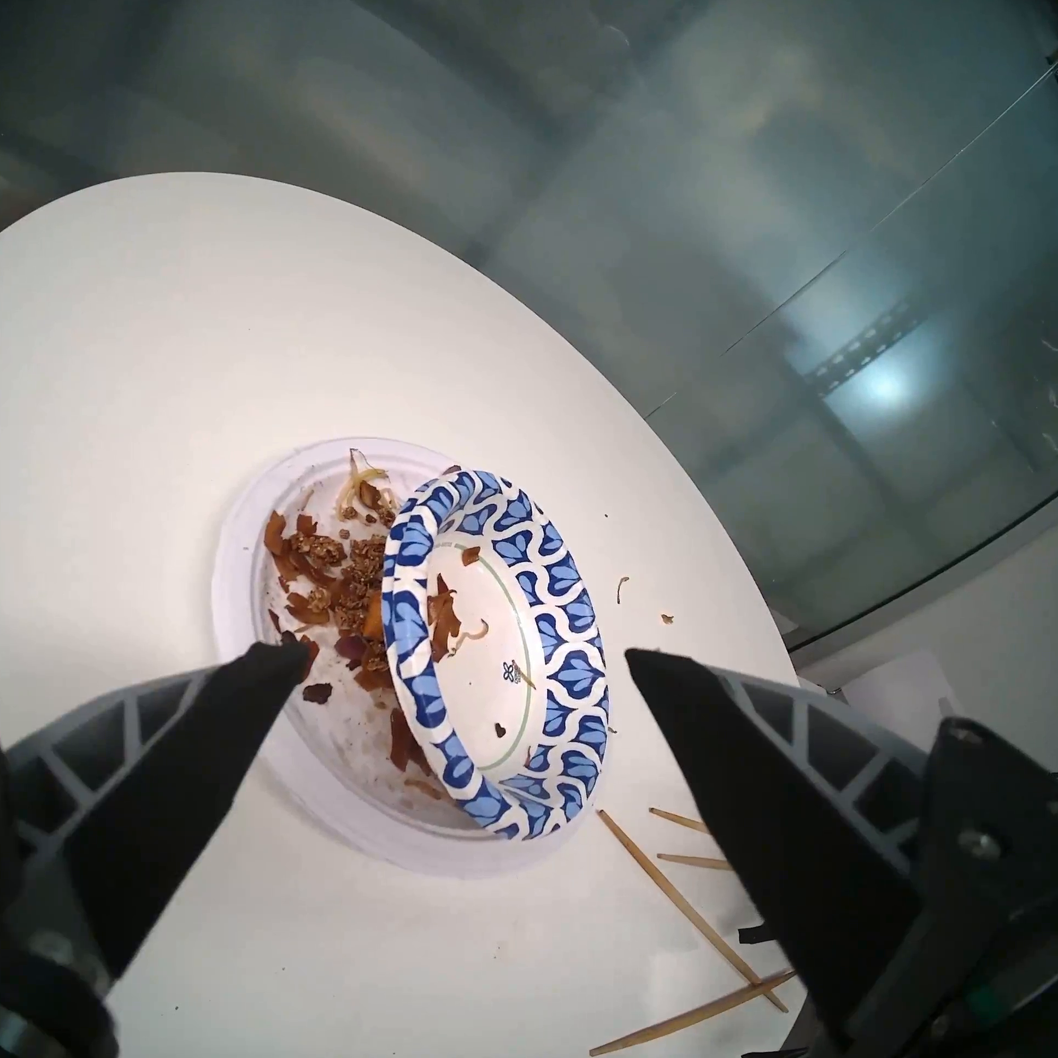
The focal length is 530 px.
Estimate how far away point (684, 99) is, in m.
0.662
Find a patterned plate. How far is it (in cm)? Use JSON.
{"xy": [509, 714], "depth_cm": 30.3}
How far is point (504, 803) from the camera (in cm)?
20.8
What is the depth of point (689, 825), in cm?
35.7
